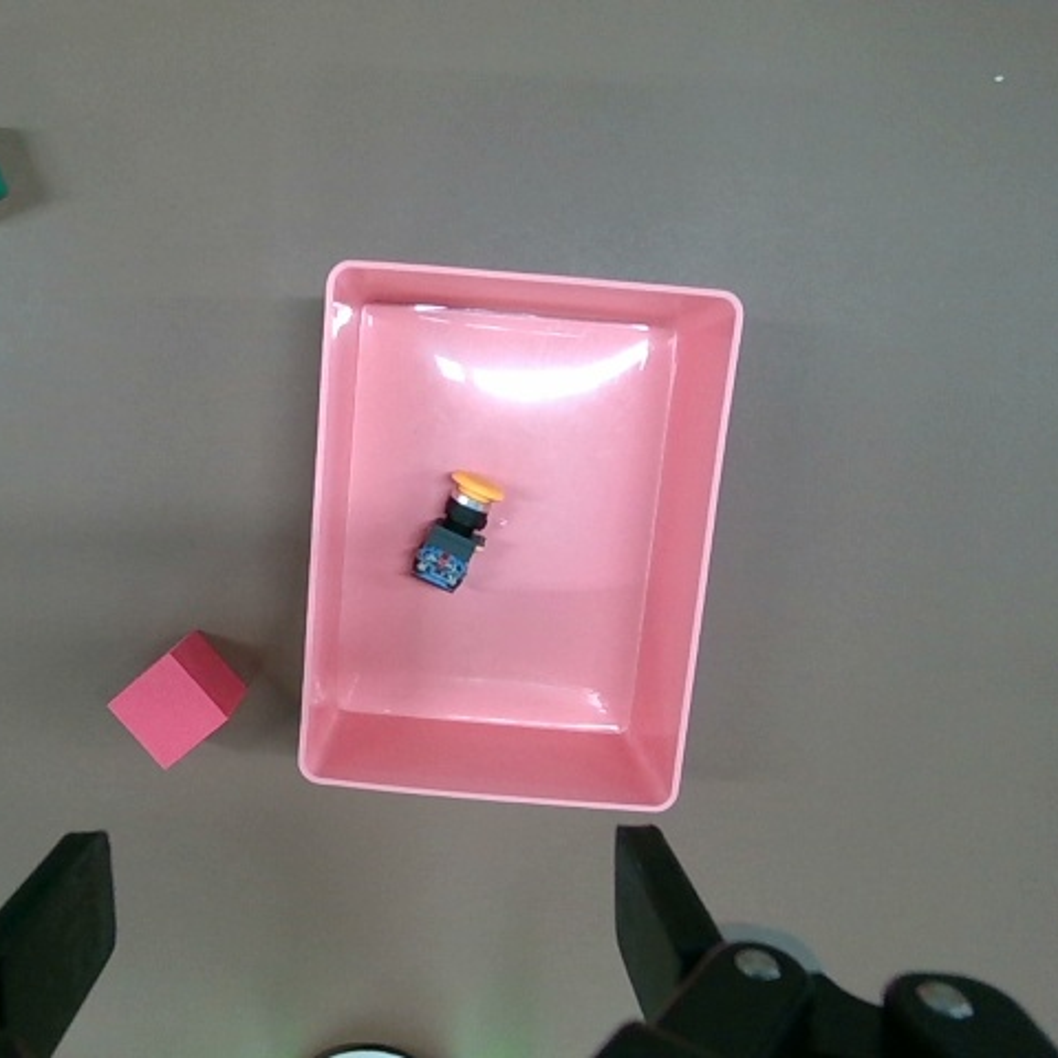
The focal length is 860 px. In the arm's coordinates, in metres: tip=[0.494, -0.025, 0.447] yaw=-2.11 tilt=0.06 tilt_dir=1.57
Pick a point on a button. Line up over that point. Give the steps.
Button: pixel (457, 541)
Spot straight below the gripper: (432, 528)
Error right in the picture ≈ 0.017 m
Error up in the picture ≈ -0.009 m
Picture right, in the arm's axes = (cos(yaw), sin(yaw)) = (cos(-2.11), sin(-2.11)) = (-0.513, -0.858)
Picture up, in the arm's axes = (-sin(yaw), cos(yaw)) = (0.858, -0.513)
Move = error right · picture right + error up · picture up = 0.017 · (-0.513, -0.858) + (-0.009) · (0.858, -0.513) = (-0.016, -0.010) m
New position = tip + move = (0.494, -0.025) + (-0.016, -0.010) = (0.478, -0.035) m
Length of the move = √((-0.016)² + (-0.010)²) = 0.019 m
Lined up to begin with (within 0.02 m)? 0.019 < 0.02, so yes
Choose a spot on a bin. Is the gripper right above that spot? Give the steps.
Bin: pixel (532, 281)
Spot straight below the gripper: (432, 528)
Error right in the picture ≈ 0.060 m
Error up in the picture ≈ 0.153 m
Picture right, in the arm's axes = (cos(yaw), sin(yaw)) = (cos(-2.11), sin(-2.11)) = (-0.513, -0.858)
Picture up, in the arm's axes = (-sin(yaw), cos(yaw)) = (0.858, -0.513)
Move = error right · picture right + error up · picture up = 0.060 · (-0.513, -0.858) + 0.153 · (0.858, -0.513) = (0.100, -0.130) m
New position = tip + move = (0.494, -0.025) + (0.100, -0.130) = (0.594, -0.155) m
Length of the move = √(0.100² + (-0.130)²) = 0.164 m
Lined up (within 0.02 m)? 0.164 ≥ 0.02, so no
